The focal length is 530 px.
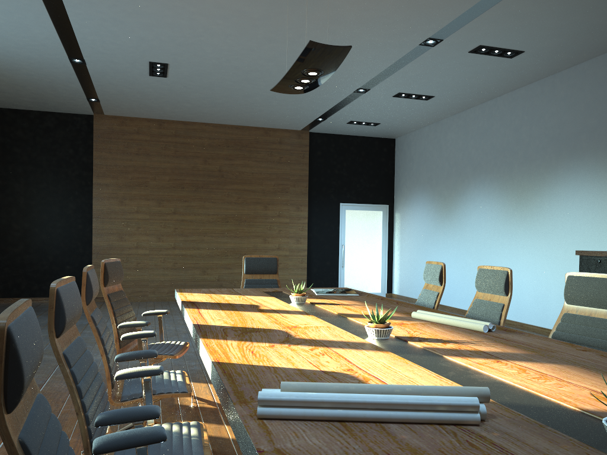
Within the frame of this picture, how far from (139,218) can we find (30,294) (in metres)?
2.50

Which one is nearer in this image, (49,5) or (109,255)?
(49,5)

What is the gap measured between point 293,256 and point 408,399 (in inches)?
398

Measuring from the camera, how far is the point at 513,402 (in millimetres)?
1634

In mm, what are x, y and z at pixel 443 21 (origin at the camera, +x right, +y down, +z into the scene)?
(1529, -2518, 5728)

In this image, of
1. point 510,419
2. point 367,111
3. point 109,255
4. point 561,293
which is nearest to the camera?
point 510,419

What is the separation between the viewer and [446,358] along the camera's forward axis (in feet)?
7.39

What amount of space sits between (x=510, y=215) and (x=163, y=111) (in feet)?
21.4

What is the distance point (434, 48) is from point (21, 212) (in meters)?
8.09

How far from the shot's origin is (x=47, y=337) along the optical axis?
6.66 metres

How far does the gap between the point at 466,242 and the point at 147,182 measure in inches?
249

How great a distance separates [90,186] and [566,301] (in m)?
9.36

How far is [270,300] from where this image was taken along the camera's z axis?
4.31 meters

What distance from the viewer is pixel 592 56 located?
22.1ft

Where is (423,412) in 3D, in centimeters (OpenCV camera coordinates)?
(32, 43, 142)

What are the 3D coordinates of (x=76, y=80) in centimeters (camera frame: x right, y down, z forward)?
(-351, -265, 812)

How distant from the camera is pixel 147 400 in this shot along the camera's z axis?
2456 millimetres

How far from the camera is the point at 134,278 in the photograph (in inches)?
417

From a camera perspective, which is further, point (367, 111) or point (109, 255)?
point (109, 255)

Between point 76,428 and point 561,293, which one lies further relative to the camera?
point 561,293

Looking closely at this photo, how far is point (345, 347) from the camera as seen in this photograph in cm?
243

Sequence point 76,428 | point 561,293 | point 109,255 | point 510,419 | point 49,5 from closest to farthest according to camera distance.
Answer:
1. point 510,419
2. point 76,428
3. point 49,5
4. point 561,293
5. point 109,255

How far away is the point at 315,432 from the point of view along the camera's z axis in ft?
4.40
